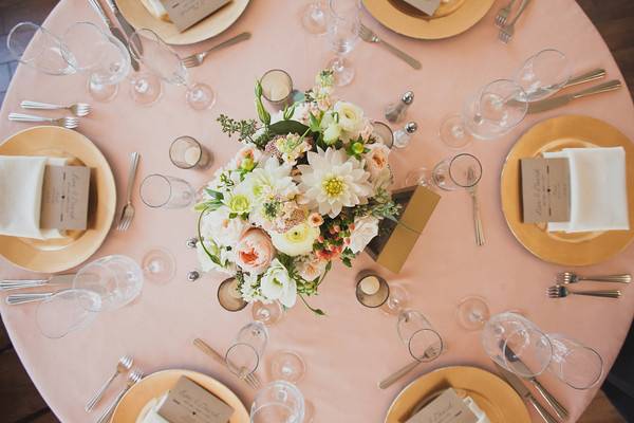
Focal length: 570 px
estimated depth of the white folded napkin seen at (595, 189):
3.8 feet
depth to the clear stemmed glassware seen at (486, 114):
3.9 feet
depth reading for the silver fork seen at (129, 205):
4.1 feet
